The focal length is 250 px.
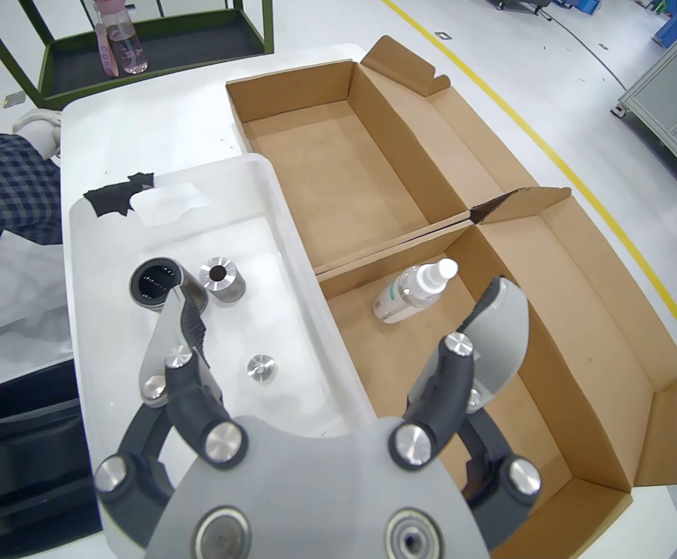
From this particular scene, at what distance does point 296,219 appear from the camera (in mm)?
350

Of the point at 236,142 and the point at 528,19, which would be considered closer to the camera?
the point at 236,142

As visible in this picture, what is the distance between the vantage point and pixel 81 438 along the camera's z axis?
473mm

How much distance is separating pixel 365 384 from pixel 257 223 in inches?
9.61

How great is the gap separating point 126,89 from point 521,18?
4160 mm

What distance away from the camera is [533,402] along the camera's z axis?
28.9 cm

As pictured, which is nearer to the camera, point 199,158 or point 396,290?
point 396,290

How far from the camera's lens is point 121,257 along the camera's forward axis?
0.984 ft

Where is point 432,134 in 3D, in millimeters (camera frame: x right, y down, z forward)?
(154, -213, 387)

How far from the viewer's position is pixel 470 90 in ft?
5.46

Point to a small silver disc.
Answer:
(263, 366)

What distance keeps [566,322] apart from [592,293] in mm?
140

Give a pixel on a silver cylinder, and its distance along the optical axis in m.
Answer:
[222,277], 0.270 m

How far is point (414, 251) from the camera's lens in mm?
294

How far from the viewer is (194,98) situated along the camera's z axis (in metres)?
0.42

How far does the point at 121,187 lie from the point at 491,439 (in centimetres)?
32.5

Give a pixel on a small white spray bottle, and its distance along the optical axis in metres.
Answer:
(416, 293), 0.215 metres

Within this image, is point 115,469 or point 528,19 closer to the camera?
point 115,469

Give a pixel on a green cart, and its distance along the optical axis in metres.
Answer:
(159, 32), 0.774 metres

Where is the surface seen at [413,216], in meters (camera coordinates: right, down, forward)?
(0.116, -0.078, 0.368)

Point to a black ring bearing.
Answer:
(159, 281)

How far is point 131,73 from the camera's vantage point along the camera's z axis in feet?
2.30
